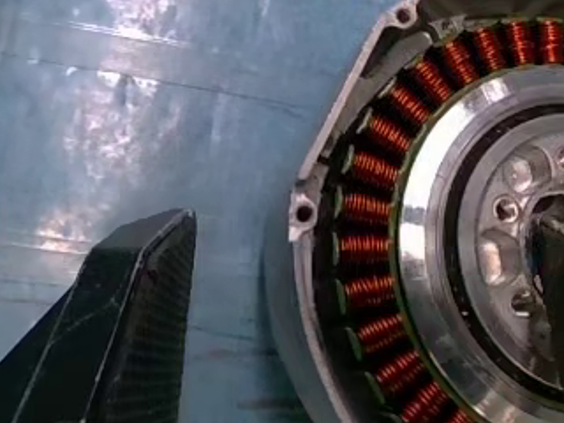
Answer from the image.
**I'd like the distance from the camera to point x=381, y=381. Answer in a sentence.**
The camera sees point x=381, y=381 at a depth of 4.0 inches.

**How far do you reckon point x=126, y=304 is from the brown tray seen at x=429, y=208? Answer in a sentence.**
I can't tell, because I don't see any brown tray.

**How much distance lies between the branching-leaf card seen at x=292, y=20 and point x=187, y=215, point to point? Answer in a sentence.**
I can't answer that: there isn't a branching-leaf card in the photo.

**Tell me the distance from the viewpoint to the housing seen at x=467, y=90. Answer in a sentence.**
The picture puts the housing seen at x=467, y=90 at a depth of 4.2 inches.

**Next, the distance between point x=557, y=252 and point x=161, y=103. Answer in a sentence.**
Point x=161, y=103 lies at a distance from point x=557, y=252 of about 2.8 inches.

